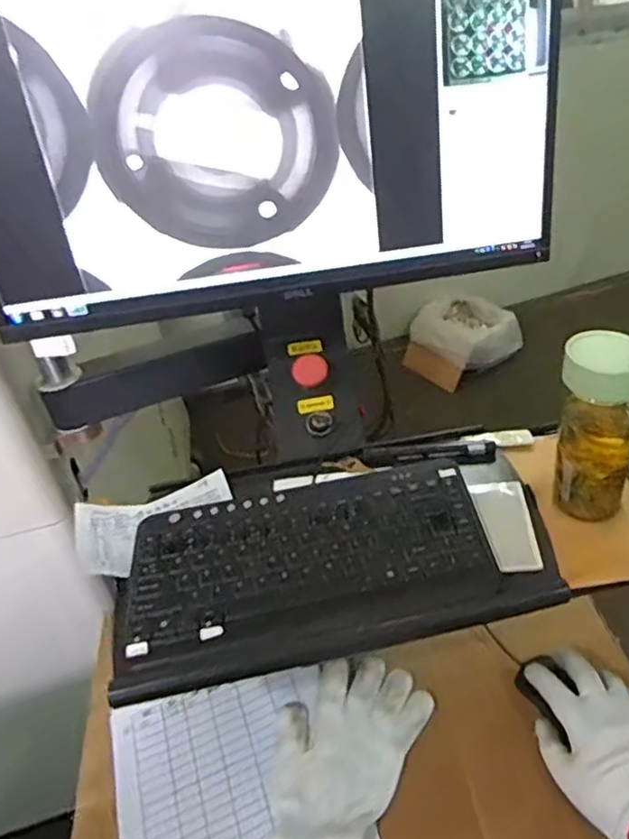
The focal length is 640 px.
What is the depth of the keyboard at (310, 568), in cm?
59.8
